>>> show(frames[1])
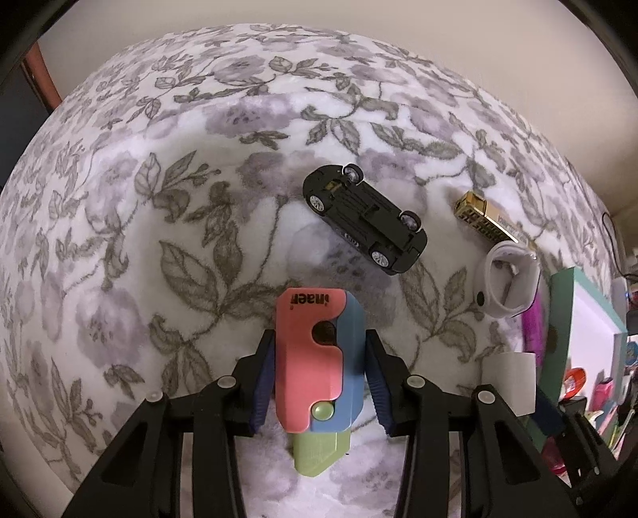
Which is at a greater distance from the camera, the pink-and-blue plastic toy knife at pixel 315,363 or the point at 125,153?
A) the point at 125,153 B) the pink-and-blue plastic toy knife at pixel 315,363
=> A) the point at 125,153
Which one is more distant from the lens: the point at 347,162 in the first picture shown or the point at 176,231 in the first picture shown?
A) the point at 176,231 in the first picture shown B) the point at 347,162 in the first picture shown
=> B) the point at 347,162 in the first picture shown
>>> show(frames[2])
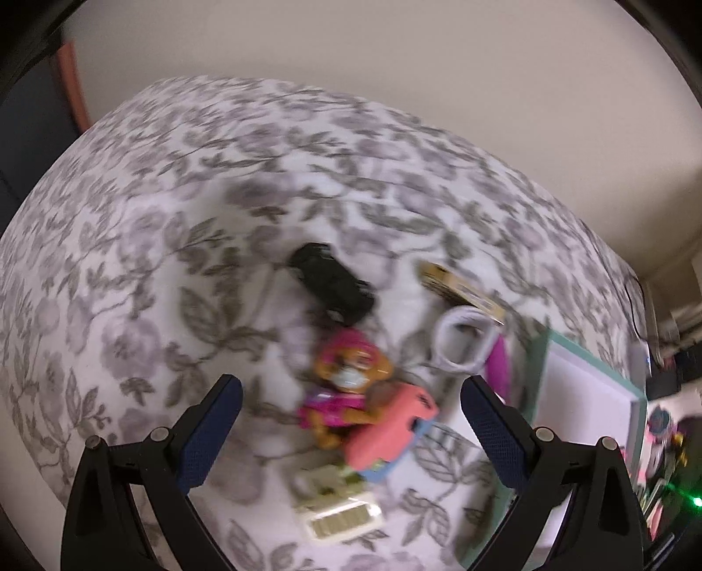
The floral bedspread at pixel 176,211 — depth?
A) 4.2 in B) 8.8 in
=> B) 8.8 in
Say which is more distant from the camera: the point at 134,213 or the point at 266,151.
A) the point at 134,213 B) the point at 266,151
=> B) the point at 266,151
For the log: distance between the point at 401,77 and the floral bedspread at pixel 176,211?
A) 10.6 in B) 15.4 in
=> B) 15.4 in
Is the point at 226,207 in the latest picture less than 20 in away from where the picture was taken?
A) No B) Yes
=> B) Yes
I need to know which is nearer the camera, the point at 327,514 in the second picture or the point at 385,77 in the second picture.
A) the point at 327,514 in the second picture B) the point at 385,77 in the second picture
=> A) the point at 327,514 in the second picture
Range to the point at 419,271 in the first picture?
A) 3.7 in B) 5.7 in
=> B) 5.7 in
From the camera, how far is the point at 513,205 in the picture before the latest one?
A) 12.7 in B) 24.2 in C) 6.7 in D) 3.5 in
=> C) 6.7 in
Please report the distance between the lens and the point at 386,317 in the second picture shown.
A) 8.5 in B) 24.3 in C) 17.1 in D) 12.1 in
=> A) 8.5 in
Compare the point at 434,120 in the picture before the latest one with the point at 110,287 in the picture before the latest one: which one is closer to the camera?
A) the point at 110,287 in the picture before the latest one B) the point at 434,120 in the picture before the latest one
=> A) the point at 110,287 in the picture before the latest one
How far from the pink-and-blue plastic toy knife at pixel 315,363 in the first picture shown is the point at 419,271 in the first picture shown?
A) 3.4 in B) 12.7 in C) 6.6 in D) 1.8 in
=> A) 3.4 in
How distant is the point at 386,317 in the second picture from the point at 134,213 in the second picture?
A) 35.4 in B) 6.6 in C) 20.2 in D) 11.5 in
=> D) 11.5 in
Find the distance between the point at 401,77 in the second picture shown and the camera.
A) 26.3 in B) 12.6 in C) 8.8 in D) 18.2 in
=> B) 12.6 in
